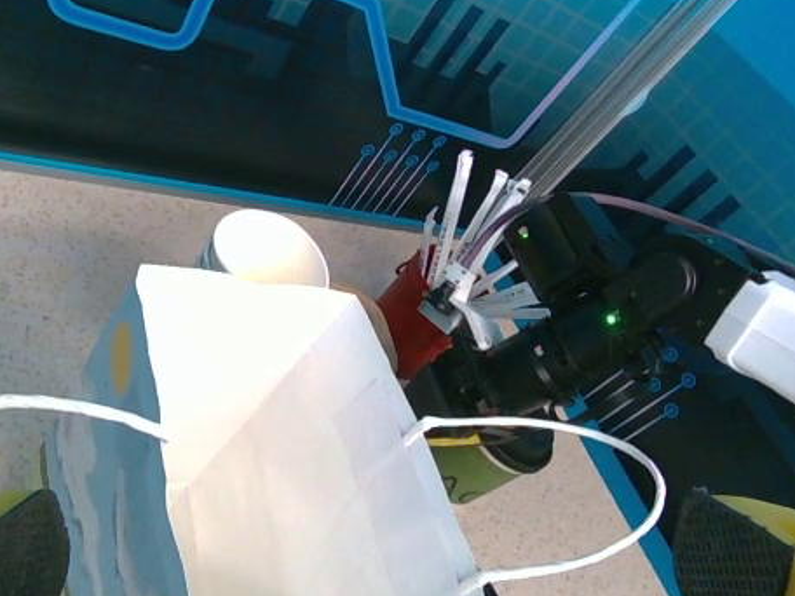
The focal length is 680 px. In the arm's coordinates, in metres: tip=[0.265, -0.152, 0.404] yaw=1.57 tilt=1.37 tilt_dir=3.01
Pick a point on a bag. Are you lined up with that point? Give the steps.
Bag: pixel (288, 502)
Where the gripper would land if lowered straight down: below the picture
Error right in the picture ≈ 0.091 m
Error up in the picture ≈ 0.146 m
Picture right, in the arm's axes = (cos(yaw), sin(yaw)) = (cos(1.57), sin(1.57)) = (0.001, 1.000)
Picture up, in the arm's axes = (-sin(yaw), cos(yaw)) = (-1.000, 0.001)
Move = error right * picture right + error up * picture up = 0.091 * (0.001, 1.000) + 0.146 * (-1.000, 0.001) = (-0.146, 0.091) m
New position = tip + move = (0.265, -0.152) + (-0.146, 0.091) = (0.119, -0.061) m
Length of the move = sqrt((-0.146)^2 + 0.091^2) = 0.172 m
Lined up (within 0.02 m)? 0.172 >= 0.02, so no
